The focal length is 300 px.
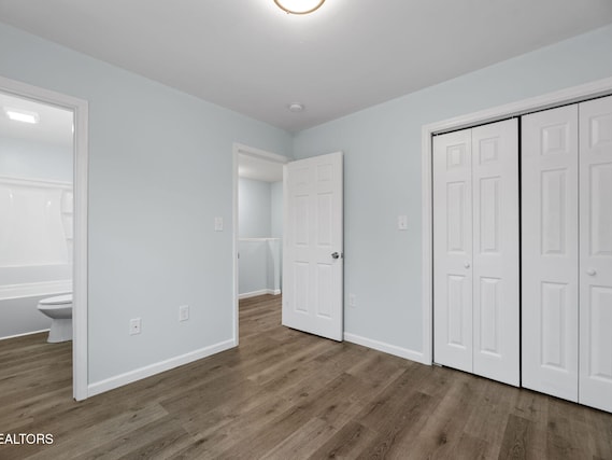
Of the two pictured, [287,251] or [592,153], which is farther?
[287,251]

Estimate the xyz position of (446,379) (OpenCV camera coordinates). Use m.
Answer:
(1.08, 1.15, 2.37)

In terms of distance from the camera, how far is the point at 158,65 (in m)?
2.22

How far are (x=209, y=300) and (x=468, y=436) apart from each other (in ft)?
7.17

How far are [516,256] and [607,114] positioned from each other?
1018 mm

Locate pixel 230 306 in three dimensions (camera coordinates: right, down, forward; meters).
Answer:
(-0.75, 0.76, 3.01)

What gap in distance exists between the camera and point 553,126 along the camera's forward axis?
2103mm

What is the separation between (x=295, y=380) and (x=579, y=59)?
292cm

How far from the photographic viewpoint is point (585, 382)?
1.99 m

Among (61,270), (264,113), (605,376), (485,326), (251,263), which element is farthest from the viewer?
(251,263)

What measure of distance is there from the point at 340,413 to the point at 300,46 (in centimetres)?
239

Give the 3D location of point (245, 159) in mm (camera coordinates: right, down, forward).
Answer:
(-946, -1092, 4739)

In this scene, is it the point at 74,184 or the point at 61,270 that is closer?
the point at 74,184

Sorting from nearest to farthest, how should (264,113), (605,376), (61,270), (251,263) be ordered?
1. (605,376)
2. (264,113)
3. (61,270)
4. (251,263)

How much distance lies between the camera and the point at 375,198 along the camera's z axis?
117 inches

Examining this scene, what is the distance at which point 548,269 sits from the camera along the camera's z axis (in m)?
2.13

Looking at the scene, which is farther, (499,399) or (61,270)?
(61,270)

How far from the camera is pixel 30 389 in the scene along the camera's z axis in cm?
216

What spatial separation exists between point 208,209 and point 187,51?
128cm

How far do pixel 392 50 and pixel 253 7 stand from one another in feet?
3.17

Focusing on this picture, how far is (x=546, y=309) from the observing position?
7.00 feet

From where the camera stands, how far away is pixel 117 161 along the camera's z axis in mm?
2233

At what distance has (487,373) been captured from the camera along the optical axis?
7.76 feet
